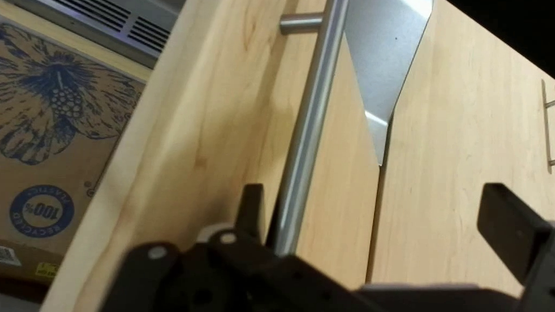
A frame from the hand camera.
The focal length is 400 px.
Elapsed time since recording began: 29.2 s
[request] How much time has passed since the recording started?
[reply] 29.2 seconds have passed since the recording started.
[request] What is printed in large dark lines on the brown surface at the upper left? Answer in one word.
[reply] Flower
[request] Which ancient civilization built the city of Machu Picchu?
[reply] Machu Picchu was built by the Inca civilization.
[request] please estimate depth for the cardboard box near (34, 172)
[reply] 14.2 inches
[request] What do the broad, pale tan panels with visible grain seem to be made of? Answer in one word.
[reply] Wood
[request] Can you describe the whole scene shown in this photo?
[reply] A close, tilted view shows light wooden cabinet or drawer fronts with metal bar handles, with dark gripper parts along the bottom and right. On the left is a brown surface printed with a large dark flower and a round recycling mark, and a flat, shiny gray piece is near the top.
